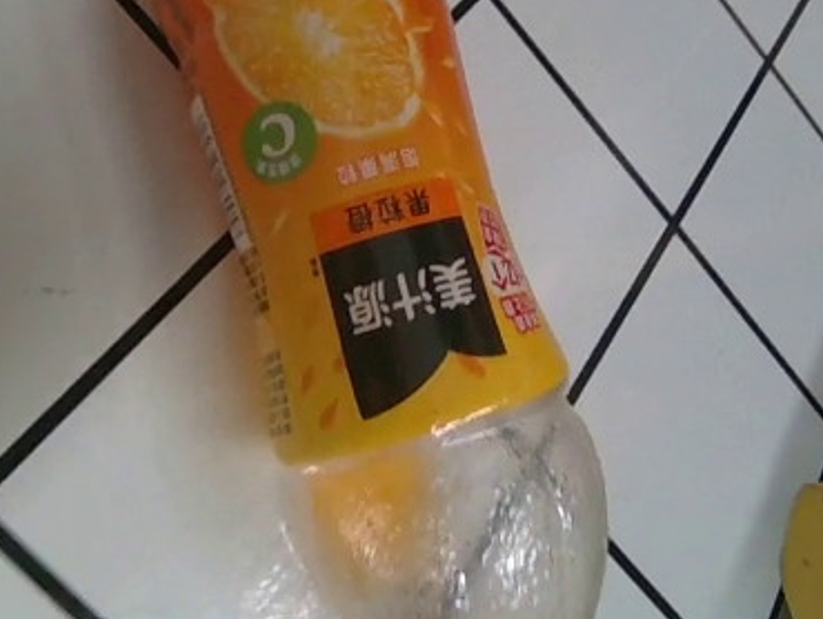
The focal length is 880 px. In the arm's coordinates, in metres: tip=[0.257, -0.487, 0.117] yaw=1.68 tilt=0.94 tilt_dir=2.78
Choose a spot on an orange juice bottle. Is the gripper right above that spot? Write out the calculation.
Orange juice bottle: at (434, 448)
Spot straight below the gripper: (95, 520)
Error right in the picture ~ 0.044 m
Error up in the picture ~ 0.012 m
Picture right, in the arm's axes = (cos(yaw), sin(yaw)) = (cos(1.68), sin(1.68)) = (-0.109, 0.994)
Picture up, in the arm's axes = (-sin(yaw), cos(yaw)) = (-0.994, -0.109)
Move = error right * picture right + error up * picture up = 0.044 * (-0.109, 0.994) + 0.012 * (-0.994, -0.109) = (-0.017, 0.042) m
Target = tip + move = (0.257, -0.487) + (-0.017, 0.042) = (0.240, -0.445) m
Length of the move = sqrt((-0.017)**2 + 0.042**2) = 0.045 m
Lined up (within 0.02 m)? 0.045 >= 0.02, so no
